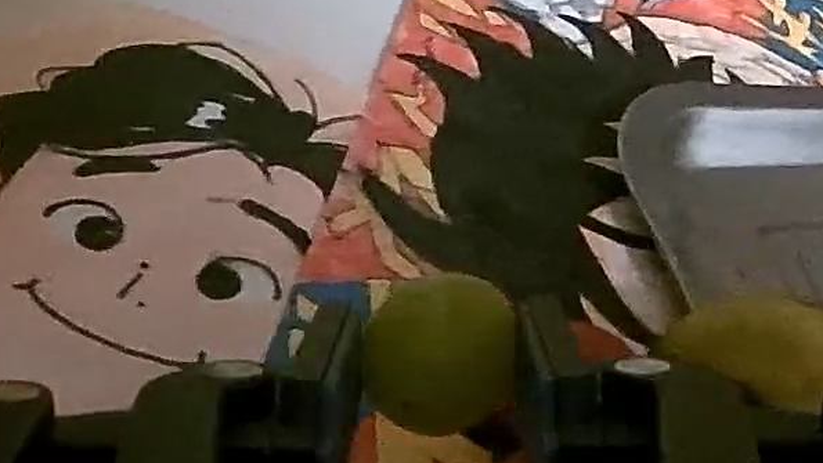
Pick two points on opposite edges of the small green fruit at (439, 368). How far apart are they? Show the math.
Real size ≈ 2.5 cm
Endpoints: (439, 275), (439, 434)
Size in the image = 434 - 275 = 159 px
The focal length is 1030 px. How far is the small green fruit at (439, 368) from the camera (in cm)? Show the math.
Depth = focal length × real size / size in the image = 1030 × 2.5 / 159 = 16.2 cm
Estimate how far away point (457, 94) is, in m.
0.280
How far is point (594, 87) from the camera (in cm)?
30.4
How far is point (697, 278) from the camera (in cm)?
23.8
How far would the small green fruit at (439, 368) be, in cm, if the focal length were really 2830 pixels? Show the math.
Depth = focal length × real size / size in the image = 2830 × 2.5 / 159 = 44.5 cm
